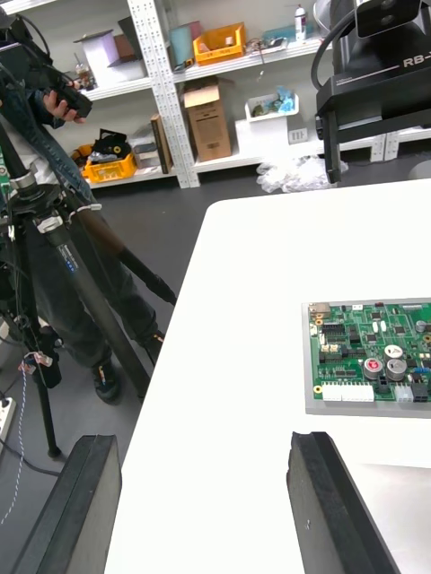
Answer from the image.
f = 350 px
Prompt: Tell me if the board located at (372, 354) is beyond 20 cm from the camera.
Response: Yes

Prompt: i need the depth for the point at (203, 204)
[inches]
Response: 98.3 in

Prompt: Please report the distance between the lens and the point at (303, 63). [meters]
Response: 2.327 m

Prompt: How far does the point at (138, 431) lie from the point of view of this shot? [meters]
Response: 0.561 m

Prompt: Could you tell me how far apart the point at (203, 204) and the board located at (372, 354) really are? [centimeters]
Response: 220.0 cm

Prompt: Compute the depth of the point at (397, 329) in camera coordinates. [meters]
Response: 0.435 m

